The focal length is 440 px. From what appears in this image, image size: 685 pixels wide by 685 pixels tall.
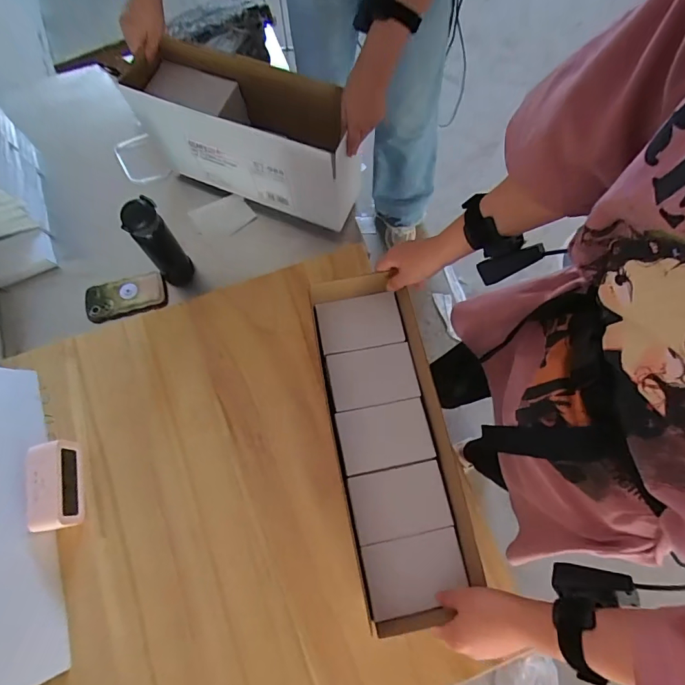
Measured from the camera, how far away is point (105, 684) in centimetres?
66.6

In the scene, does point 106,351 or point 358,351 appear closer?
point 358,351

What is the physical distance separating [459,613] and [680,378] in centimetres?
33.8

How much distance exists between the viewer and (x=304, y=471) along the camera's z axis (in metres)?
0.81

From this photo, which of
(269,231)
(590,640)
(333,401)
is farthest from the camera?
(269,231)

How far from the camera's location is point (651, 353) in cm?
32.6

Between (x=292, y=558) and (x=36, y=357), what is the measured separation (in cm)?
62.5

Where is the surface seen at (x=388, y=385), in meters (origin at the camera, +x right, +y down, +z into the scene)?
(0.068, 0.064, 0.649)

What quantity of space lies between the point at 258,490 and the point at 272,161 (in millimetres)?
615

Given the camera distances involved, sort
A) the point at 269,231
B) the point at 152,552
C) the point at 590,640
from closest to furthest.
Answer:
the point at 590,640 → the point at 152,552 → the point at 269,231

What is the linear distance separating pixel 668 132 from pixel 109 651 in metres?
0.92

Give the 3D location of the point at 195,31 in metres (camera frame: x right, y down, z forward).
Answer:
(-0.329, -0.695, 0.982)

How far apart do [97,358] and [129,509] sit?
28.5 cm

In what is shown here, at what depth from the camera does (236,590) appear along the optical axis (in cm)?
72.8

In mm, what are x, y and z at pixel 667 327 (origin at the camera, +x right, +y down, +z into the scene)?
(209, -10, 282)

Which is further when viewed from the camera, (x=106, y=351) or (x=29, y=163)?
(x=29, y=163)

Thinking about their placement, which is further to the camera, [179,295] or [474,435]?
[474,435]

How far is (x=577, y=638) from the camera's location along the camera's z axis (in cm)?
37.0

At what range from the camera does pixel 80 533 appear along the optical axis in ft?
2.48

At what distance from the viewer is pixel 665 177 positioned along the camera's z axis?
23.6cm

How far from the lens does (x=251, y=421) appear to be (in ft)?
2.68

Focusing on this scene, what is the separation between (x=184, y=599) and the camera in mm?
724

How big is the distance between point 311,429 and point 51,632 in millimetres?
515
